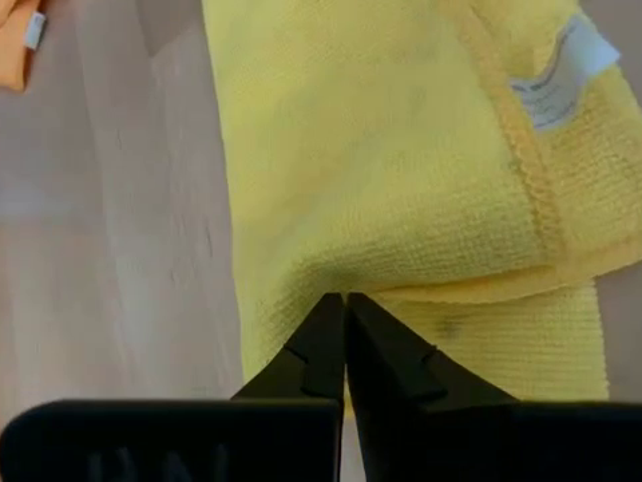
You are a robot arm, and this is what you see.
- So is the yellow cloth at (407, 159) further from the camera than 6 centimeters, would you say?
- Yes
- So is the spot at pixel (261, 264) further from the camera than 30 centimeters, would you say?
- No
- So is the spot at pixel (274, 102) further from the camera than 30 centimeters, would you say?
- No
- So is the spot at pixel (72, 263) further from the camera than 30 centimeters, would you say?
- No
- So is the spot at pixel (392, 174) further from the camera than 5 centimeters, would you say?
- Yes
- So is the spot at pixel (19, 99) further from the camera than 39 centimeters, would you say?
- No
